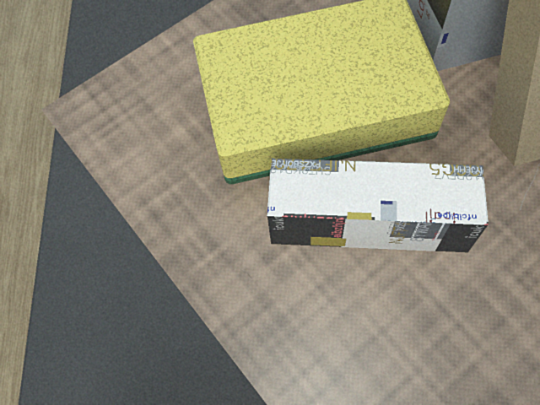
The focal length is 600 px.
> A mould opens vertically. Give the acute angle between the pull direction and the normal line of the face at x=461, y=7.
90°
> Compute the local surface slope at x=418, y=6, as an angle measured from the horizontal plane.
90°
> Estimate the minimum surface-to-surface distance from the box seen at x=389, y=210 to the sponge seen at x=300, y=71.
0.9cm
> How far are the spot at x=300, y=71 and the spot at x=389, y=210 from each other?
8.5cm
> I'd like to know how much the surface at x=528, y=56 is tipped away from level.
90°
